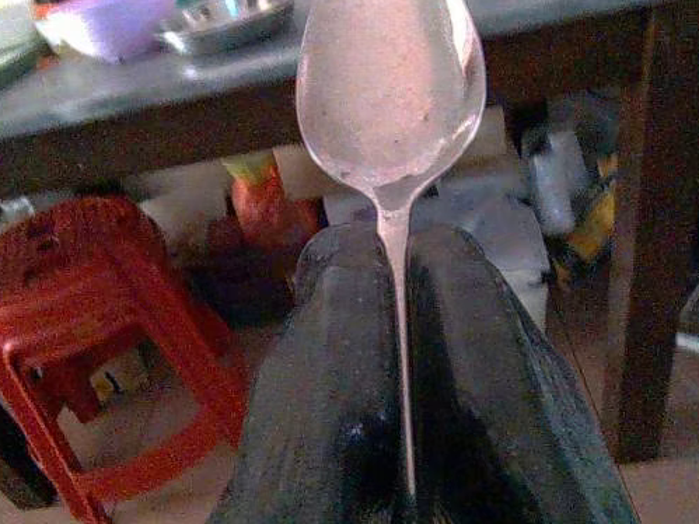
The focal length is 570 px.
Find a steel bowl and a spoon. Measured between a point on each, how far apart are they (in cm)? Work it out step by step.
Steel bowl: pixel (188, 32), depth ≈ 52.9 cm
Spoon: pixel (390, 88), depth ≈ 11.9 cm
Gap across the image ≈ 21.3 cm
Depth gap = 52.9 - 11.9 = 41.0 cm
Straight-line distance = sqrt(gap across the image^2 + depth gap^2) = sqrt(21.3^2 + 41.0^2) = 46.2 cm
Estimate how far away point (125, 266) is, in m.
0.83
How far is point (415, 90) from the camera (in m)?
0.12
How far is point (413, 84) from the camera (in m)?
0.12
